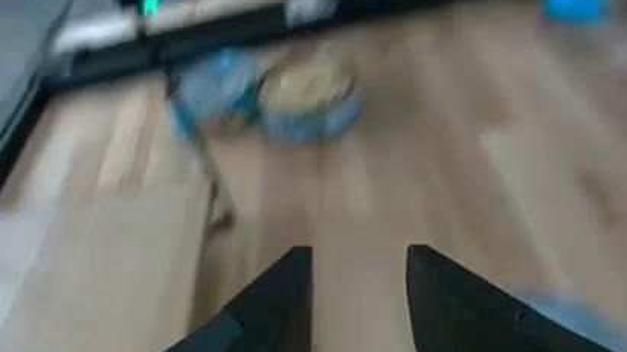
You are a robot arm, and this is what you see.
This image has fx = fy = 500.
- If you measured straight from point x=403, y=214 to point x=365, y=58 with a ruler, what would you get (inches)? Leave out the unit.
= 8.0
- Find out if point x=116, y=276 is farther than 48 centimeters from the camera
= No.
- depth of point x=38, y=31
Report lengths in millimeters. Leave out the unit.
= 3157
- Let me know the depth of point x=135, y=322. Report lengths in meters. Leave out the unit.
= 0.254
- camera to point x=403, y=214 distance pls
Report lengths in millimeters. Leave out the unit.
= 326
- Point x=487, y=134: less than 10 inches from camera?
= No.
